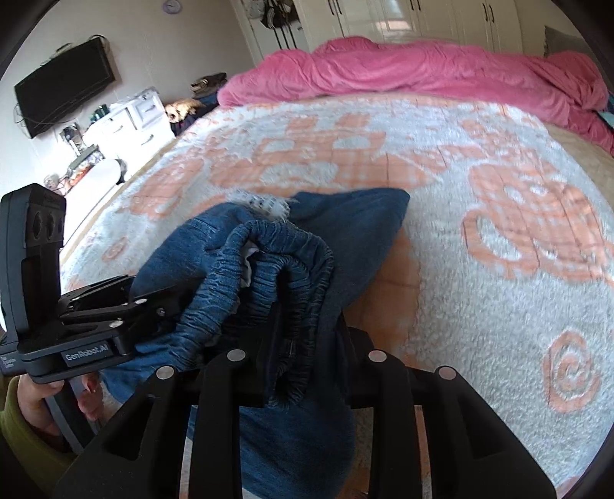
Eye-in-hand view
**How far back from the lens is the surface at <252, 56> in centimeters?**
237.3

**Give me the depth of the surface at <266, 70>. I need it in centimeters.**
56.8

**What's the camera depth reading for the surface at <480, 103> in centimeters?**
34.6

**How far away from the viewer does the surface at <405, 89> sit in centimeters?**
49.5

